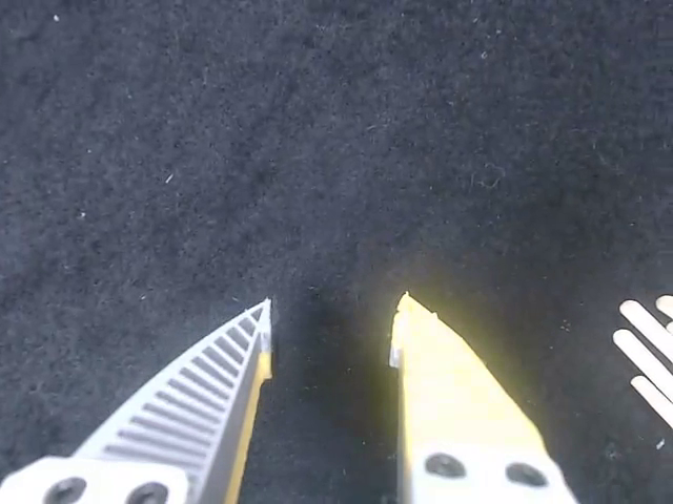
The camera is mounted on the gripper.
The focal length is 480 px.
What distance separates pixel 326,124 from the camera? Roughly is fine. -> About 14 cm from the camera.
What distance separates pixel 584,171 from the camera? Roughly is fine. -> About 15 cm from the camera.
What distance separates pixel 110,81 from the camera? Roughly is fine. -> About 14 cm from the camera.
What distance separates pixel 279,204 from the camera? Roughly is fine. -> About 14 cm from the camera.
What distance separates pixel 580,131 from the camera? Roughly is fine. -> About 15 cm from the camera.
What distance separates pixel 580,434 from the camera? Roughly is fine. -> About 15 cm from the camera.
